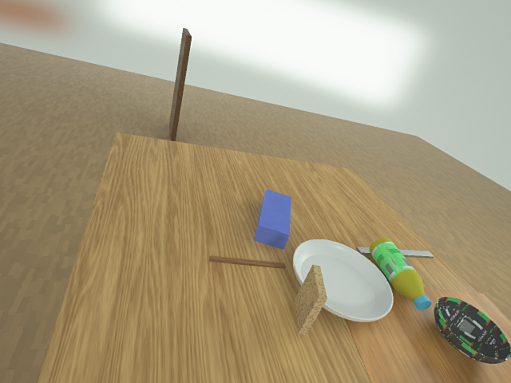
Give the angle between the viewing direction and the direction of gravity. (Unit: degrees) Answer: About 61°
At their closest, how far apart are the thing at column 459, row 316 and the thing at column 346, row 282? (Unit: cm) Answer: About 8.0 centimeters
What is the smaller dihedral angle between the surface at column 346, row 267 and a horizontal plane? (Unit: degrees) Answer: About 1°
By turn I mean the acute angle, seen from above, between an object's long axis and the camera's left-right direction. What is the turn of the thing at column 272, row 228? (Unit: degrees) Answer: About 83°
